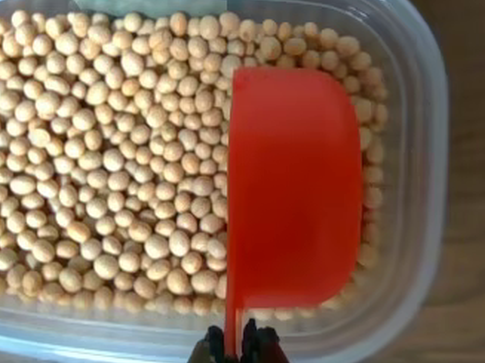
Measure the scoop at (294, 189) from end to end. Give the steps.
Actual span ≈ 5.4 cm
Opposite edges: (292, 306), (298, 70)
Span in the image = √((298 - 292)² + (306 - 70)²) = 236 px
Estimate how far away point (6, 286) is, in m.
0.150
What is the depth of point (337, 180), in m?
0.100
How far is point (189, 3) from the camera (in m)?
0.144
